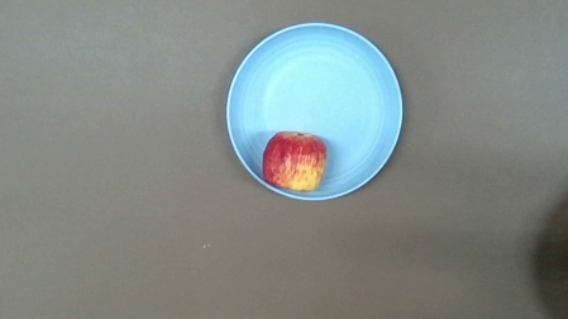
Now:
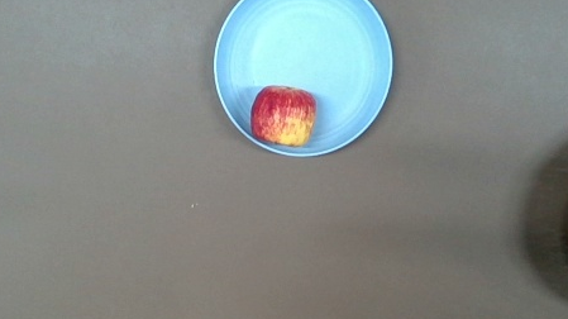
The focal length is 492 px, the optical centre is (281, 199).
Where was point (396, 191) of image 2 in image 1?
[406, 234]
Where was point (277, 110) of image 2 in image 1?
[289, 157]
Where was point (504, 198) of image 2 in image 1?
[514, 240]
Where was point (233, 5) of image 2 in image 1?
[246, 52]
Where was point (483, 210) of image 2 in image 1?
[494, 253]
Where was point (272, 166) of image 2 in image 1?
[283, 208]
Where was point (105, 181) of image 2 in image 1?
[120, 221]
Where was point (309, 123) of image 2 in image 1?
[320, 169]
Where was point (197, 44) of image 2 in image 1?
[211, 90]
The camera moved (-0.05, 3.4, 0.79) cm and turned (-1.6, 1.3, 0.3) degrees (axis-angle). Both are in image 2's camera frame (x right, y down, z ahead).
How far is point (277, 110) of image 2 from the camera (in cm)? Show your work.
Match in image 1: (289, 157)
Lens distortion: small
Without the rotation = (289, 157) rotated by (1.6, -1.3, -0.3) degrees = (278, 143)
Disparity in y = 143 - 110 = 33 px
Pixels from centre = 143 - 199 = -56 px
Depth = (focal length · move down - pixels from centre · move ahead) / disparity = (492 · 3.4 - (-56) · 0.79) / 33 = (1672.8 - (-44.24)) / 33 = 1717.04 / 33 = 52.0 cm
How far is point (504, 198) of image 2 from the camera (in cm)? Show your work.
Match in image 1: (514, 240)
Lens distortion: small
Without the rotation = (514, 240) rotated by (1.6, -1.3, -0.3) degrees = (500, 225)
Disparity in y = 225 - 198 = 27 px
Pixels from centre = 225 - 199 = 26 px
Depth = (focal length · move down - pixels from centre · move ahead) / disparity = (492 · 3.4 - 26 · 0.79) / 27 = (1672.8 - 20.54) / 27 = 1652.26 / 27 = 61.2 cm
